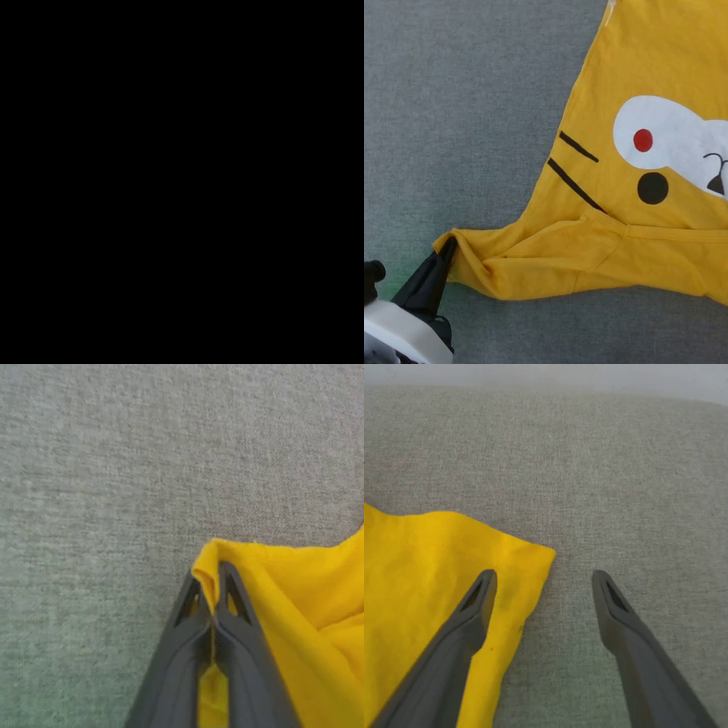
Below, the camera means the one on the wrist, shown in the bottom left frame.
Prompt: Distance, point (151, 374) to point (248, 652) (cm)? Answer in JSON.
Response: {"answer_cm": 11.0}

Prompt: Where along the depth axis is point (39, 586), counting from the camera (cm)? Answer in JSON.
Response: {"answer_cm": 10.1}

Prompt: Which has the lower depth value, point (97, 546) or point (257, 440)? Answer in JSON.
Response: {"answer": "point (97, 546)"}

Prompt: point (89, 717) further than 4 cm from cam
Answer in JSON.
Response: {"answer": true}

Prompt: camera to point (151, 374) distance pls
Answer in cm. Answer in JSON.
Response: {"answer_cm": 13.1}

